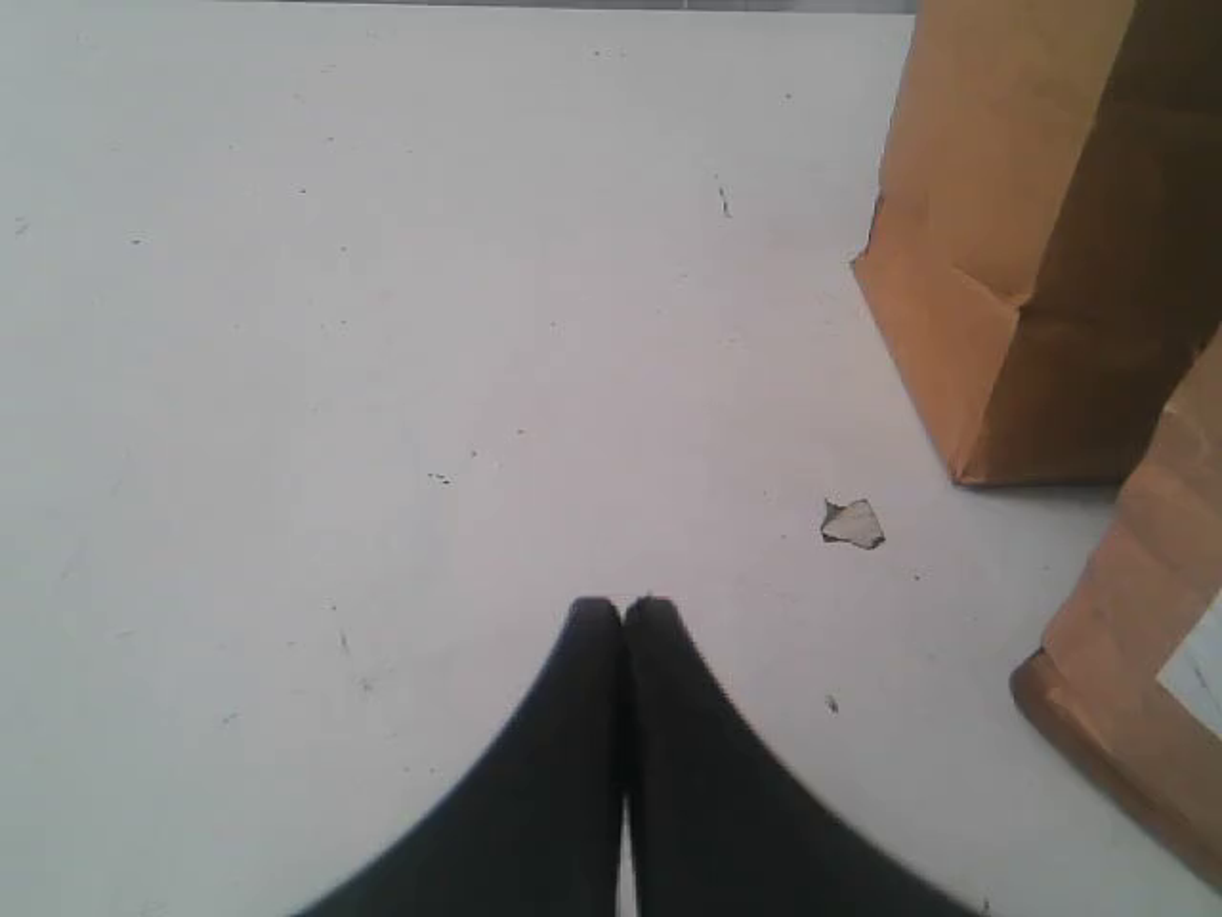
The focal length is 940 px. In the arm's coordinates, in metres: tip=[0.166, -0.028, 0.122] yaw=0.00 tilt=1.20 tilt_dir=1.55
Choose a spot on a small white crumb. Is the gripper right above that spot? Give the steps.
Small white crumb: pixel (852, 522)
Going straight down, the gripper lands: below the picture
Error right in the picture ≈ 0.089 m
Error up in the picture ≈ 0.142 m
Picture right, in the arm's axes = (cos(yaw), sin(yaw)) = (cos(0.00), sin(0.00)) = (1.000, 0.000)
Picture up, in the arm's axes = (-sin(yaw), cos(yaw)) = (0.000, 1.000)
Move = error right × picture right + error up × picture up = 0.089 × (1.000, 0.000) + 0.142 × (0.000, 1.000) = (0.089, 0.142) m
New position = tip + move = (0.166, -0.028) + (0.089, 0.142) = (0.255, 0.114) m
Length of the move = √(0.089² + 0.142²) = 0.168 m
Lined up (within 0.02 m)? 0.168 ≥ 0.02, so no
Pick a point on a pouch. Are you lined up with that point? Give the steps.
Pouch: pixel (1146, 633)
Going straight down, the gripper lands: below the picture
Error right in the picture ≈ 0.127 m
Error up in the picture ≈ 0.061 m
Picture right, in the arm's axes = (cos(yaw), sin(yaw)) = (cos(0.00), sin(0.00)) = (1.000, 0.000)
Picture up, in the arm's axes = (-sin(yaw), cos(yaw)) = (0.000, 1.000)
Move = error right × picture right + error up × picture up = 0.127 × (1.000, 0.000) + 0.061 × (0.000, 1.000) = (0.127, 0.061) m
New position = tip + move = (0.166, -0.028) + (0.127, 0.061) = (0.293, 0.033) m
Length of the move = √(0.127² + 0.061²) = 0.141 m
Lined up (within 0.02 m)? 0.141 ≥ 0.02, so no
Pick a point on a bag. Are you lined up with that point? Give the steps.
Bag: pixel (1041, 230)
Going straight down, the gripper lands: below the picture
Error right in the picture ≈ 0.114 m
Error up in the picture ≈ 0.151 m
Picture right, in the arm's axes = (cos(yaw), sin(yaw)) = (cos(0.00), sin(0.00)) = (1.000, 0.000)
Picture up, in the arm's axes = (-sin(yaw), cos(yaw)) = (0.000, 1.000)
Move = error right × picture right + error up × picture up = 0.114 × (1.000, 0.000) + 0.151 × (0.000, 1.000) = (0.114, 0.151) m
New position = tip + move = (0.166, -0.028) + (0.114, 0.151) = (0.280, 0.123) m
Length of the move = √(0.114² + 0.151²) = 0.189 m
Lined up (within 0.02 m)? 0.189 ≥ 0.02, so no
